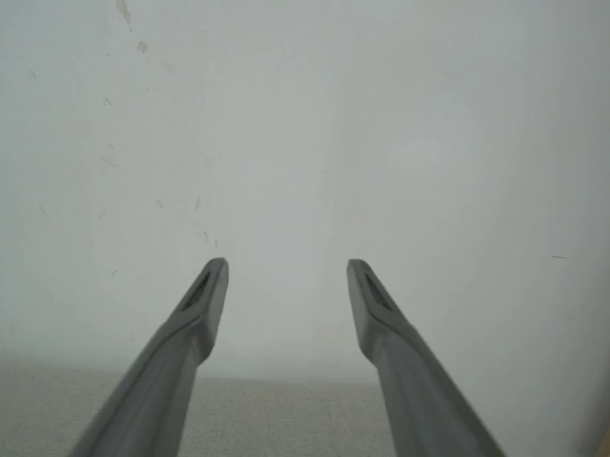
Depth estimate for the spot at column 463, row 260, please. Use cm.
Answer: 61
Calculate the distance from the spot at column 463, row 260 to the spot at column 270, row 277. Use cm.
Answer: 37
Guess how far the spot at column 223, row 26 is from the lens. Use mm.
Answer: 529
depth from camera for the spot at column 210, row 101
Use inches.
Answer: 21
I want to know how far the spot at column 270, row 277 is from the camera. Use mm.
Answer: 576
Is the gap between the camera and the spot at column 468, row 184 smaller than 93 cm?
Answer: Yes
